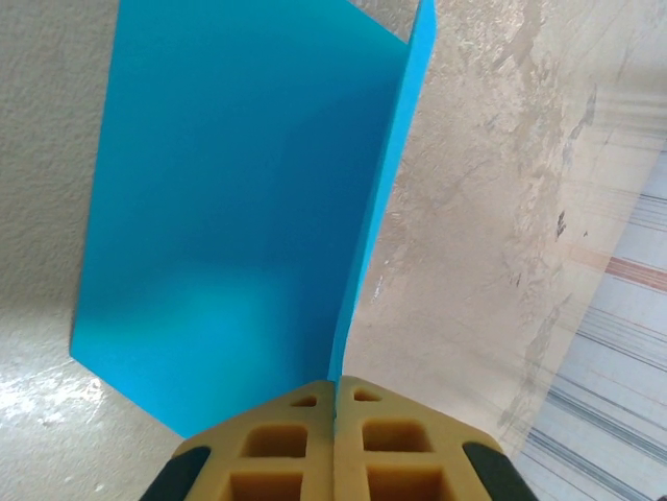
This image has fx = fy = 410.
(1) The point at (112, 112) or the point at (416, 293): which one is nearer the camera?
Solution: The point at (112, 112).
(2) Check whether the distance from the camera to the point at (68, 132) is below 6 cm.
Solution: No.
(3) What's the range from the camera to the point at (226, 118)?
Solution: 9 cm.
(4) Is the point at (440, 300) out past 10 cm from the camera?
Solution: Yes.
